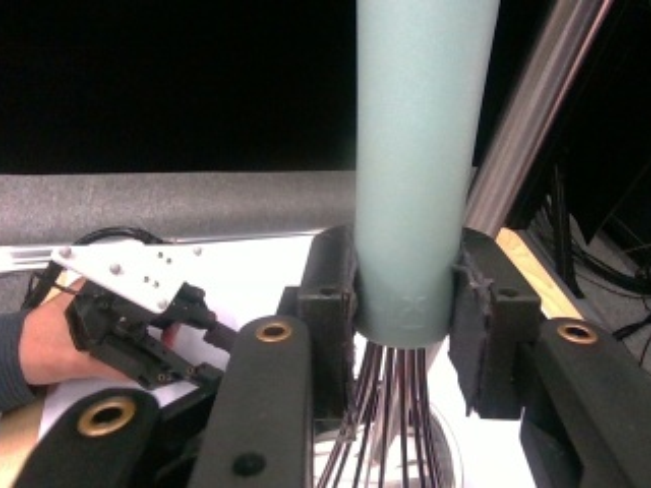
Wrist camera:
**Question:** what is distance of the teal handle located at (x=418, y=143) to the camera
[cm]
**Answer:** I'd estimate 7.9 centimetres.

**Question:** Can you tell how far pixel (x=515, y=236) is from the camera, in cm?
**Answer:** 61.1 centimetres, roughly.

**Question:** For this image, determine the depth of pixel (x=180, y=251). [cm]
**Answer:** 31.1 centimetres or so.

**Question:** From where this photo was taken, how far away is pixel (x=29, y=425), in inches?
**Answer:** The camera is 14.2 inches from pixel (x=29, y=425).

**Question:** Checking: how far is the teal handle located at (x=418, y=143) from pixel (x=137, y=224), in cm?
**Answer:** The distance is about 135.9 centimetres.

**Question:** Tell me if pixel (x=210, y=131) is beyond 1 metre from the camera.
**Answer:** yes

